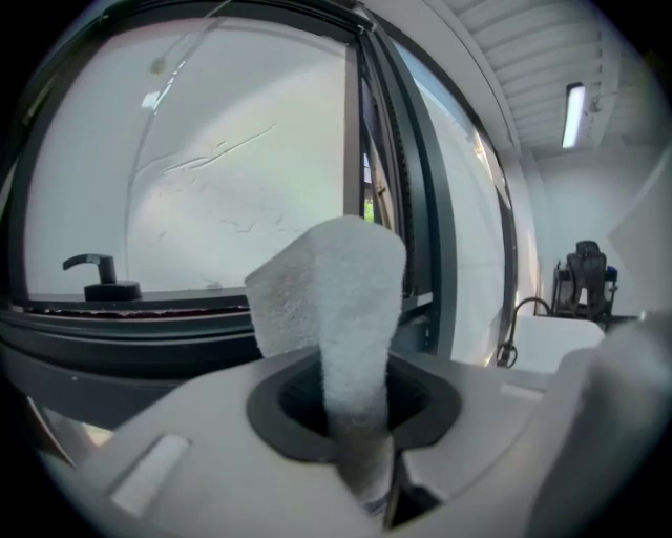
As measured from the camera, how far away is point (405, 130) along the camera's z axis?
17.8cm

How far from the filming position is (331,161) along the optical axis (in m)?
0.249

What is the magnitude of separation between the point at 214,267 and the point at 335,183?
228 mm

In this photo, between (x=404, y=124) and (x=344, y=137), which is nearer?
(x=404, y=124)

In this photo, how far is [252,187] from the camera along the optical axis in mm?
193

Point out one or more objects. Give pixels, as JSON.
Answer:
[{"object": "white cloth", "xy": [332, 295]}]

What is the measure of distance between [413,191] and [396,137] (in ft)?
0.305

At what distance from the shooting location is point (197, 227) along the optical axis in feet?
0.530

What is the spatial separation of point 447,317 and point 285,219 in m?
0.274

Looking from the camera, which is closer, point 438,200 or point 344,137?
point 438,200

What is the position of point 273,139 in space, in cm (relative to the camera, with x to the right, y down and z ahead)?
(-10.5, -19.7, 19.7)

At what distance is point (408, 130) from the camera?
0.181m

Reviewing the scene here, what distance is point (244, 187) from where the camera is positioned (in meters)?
0.187

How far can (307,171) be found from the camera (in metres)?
0.231

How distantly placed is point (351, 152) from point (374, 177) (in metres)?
0.076

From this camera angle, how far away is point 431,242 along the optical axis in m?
0.187

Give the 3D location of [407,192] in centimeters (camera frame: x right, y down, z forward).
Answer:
(8.4, -9.2, 18.1)
